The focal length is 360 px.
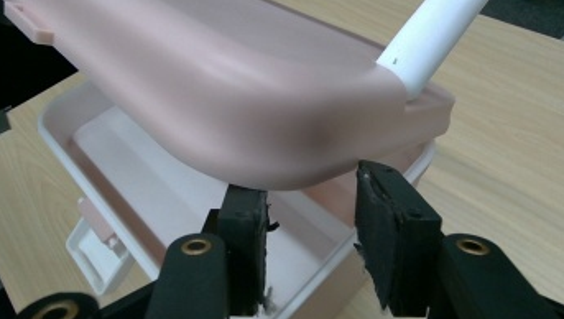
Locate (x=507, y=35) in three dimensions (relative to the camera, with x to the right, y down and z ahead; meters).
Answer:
(0.274, -0.151, 0.437)

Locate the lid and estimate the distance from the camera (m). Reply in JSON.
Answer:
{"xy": [229, 86], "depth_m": 0.085}

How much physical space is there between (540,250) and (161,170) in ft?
0.941

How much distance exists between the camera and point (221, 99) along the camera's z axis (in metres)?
0.084

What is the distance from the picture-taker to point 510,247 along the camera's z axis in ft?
0.910

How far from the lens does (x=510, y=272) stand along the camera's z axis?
6.3 centimetres

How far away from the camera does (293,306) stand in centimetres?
14.7

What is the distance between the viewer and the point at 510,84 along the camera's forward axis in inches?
15.15

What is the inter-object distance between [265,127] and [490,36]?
0.460 meters

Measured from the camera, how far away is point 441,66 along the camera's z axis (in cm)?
41.3

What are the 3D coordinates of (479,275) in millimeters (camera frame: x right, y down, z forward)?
(34, 20, 61)

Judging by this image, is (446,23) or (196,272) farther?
(446,23)

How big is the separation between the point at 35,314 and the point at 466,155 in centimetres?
35.1

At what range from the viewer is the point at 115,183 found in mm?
224

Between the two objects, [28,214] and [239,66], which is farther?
[28,214]

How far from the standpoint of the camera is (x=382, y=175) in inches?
3.69

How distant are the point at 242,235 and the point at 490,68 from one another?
425mm

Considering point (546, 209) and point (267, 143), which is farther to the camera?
point (546, 209)
